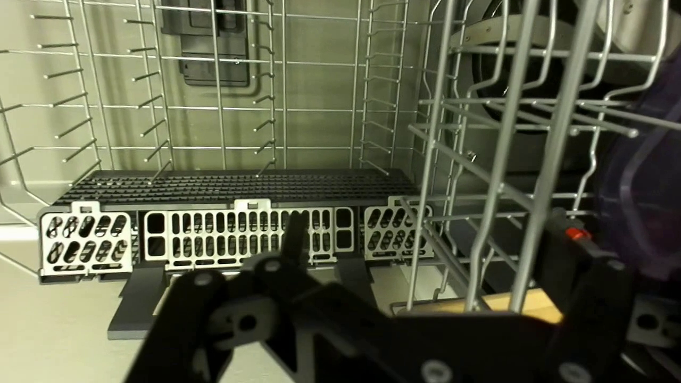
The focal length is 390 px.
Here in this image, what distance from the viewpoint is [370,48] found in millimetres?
617

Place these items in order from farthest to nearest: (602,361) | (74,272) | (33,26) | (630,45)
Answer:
1. (33,26)
2. (74,272)
3. (630,45)
4. (602,361)

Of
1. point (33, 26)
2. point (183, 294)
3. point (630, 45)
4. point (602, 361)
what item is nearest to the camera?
point (602, 361)

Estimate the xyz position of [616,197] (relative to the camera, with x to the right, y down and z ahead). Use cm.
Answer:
(18.5, 0.3, 26.4)

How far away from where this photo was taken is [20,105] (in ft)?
1.807

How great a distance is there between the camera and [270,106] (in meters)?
0.634

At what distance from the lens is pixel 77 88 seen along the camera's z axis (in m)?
0.574

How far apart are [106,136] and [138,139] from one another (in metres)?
0.044

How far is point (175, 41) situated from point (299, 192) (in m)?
0.297

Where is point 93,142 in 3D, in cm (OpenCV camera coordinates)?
(-38.2, -7.7, 59.8)

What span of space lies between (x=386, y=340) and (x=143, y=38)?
0.611m

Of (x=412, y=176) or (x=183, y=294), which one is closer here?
(x=183, y=294)

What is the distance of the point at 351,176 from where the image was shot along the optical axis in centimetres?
61.8

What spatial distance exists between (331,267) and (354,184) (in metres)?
0.134

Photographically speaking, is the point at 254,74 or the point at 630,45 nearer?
the point at 630,45

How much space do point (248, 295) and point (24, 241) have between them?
743 millimetres

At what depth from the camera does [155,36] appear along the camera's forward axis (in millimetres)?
554

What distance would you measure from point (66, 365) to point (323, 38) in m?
0.558

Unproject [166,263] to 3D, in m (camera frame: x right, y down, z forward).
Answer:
(-0.206, 0.083, 0.455)

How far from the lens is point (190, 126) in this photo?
62.5cm

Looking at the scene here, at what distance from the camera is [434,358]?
72 mm

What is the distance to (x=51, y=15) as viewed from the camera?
536 millimetres

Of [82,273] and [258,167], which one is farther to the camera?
[258,167]
